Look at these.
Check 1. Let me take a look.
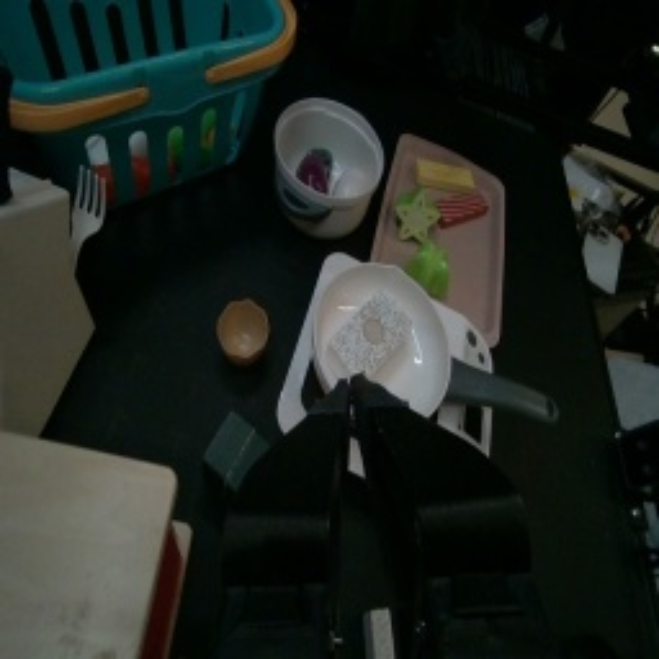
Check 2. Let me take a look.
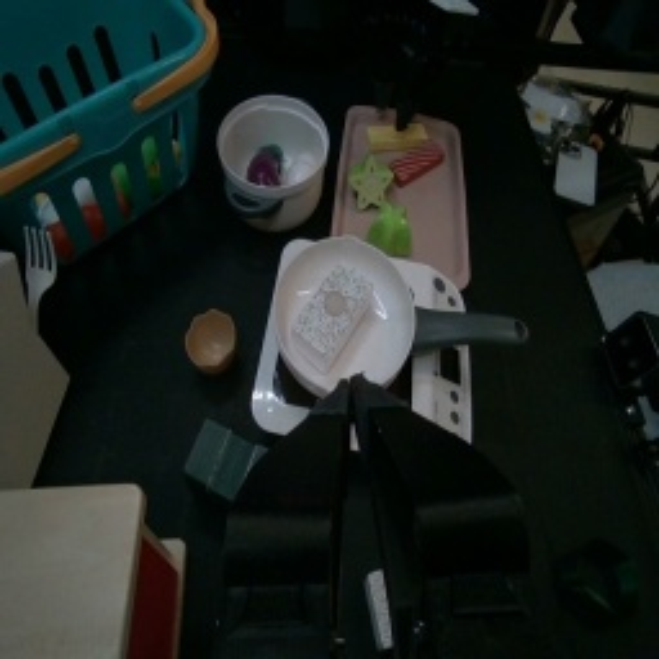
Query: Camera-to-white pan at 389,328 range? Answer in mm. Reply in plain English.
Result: Roughly 334 millimeters.
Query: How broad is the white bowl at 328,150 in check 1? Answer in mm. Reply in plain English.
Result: It's about 115 millimeters across.
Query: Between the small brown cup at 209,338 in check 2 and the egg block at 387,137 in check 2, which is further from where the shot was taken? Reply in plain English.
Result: I'd go with the egg block.
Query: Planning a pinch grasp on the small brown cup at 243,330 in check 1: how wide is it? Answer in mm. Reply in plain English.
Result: I'd put it at 44 millimeters.
